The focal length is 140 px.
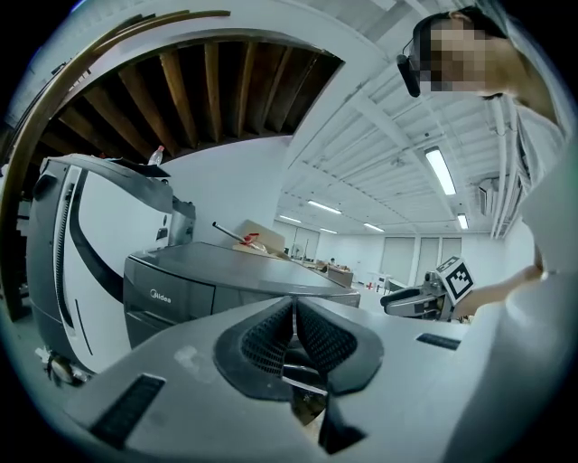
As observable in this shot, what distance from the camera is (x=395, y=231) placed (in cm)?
448.7

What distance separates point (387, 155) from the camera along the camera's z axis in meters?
1.619

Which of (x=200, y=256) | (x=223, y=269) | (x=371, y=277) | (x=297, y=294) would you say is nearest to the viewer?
(x=297, y=294)

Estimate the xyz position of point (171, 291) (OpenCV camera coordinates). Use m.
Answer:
(-0.212, 0.108, 0.185)

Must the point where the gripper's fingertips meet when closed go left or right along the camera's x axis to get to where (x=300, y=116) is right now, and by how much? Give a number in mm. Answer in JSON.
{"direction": "right", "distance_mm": 114}

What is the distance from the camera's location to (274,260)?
2.209 ft

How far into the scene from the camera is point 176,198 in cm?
89.2

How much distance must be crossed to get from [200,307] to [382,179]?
3.004 m

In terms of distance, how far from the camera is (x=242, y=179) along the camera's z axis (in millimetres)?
1540

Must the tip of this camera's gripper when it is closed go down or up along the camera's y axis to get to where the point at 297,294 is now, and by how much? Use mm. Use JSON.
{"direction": "down", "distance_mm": 81}

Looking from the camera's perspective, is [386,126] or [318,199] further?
[318,199]

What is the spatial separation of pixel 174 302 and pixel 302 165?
2.678 metres

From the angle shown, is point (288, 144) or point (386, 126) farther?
point (288, 144)

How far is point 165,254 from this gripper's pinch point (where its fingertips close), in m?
0.357

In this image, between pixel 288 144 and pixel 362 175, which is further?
pixel 362 175

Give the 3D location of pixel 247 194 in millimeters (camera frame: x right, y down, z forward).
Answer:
(-525, -438, 1577)

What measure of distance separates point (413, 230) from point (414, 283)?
193.8cm

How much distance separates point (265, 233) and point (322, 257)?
4.745 m

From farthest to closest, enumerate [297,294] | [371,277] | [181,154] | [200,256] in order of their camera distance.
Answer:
1. [371,277]
2. [181,154]
3. [200,256]
4. [297,294]

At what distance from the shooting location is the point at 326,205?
3.844 m

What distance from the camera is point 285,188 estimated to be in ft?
12.387

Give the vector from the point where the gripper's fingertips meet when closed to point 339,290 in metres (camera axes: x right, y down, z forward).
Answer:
(0.127, 0.112, 0.239)

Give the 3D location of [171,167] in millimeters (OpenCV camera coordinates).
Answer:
(-1357, -721, 1175)

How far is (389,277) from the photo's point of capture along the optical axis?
444.8cm

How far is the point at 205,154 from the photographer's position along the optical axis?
1.326 meters

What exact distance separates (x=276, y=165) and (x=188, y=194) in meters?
1.155

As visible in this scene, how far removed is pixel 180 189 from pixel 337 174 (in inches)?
103.28
